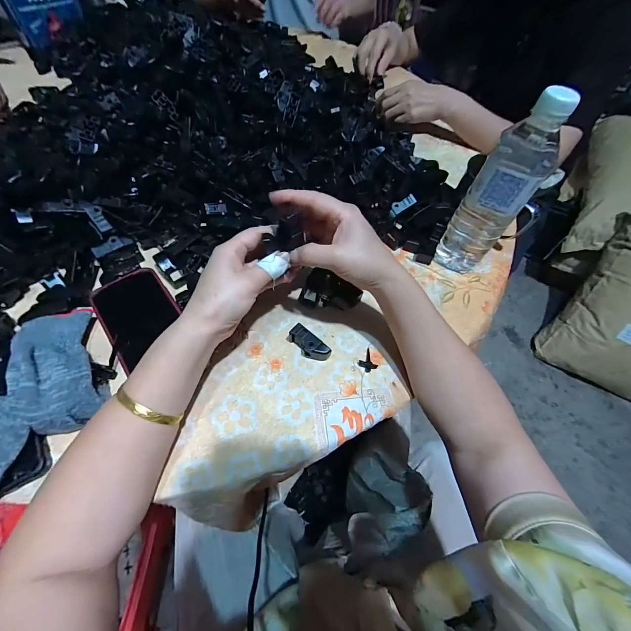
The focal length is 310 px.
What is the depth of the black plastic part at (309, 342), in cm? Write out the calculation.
Endpoints: (291, 328), (326, 359)
Actual size ≈ 5.2 cm
Size in pixels = √((326 − 291)² + (359 − 328)²) = 47 px
Distance = focal length × actual size ÷ size in pixels = 310 × 5.2 ÷ 47 = 34.3 cm
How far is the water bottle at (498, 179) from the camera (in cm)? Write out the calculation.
Endpoints: (569, 88), (451, 269)
Actual size ≈ 25.2 cm
Size in pixels = √((569 − 451)² + (269 − 88)²) = 216 px
Distance = focal length × actual size ÷ size in pixels = 310 × 25.2 ÷ 216 = 36.2 cm
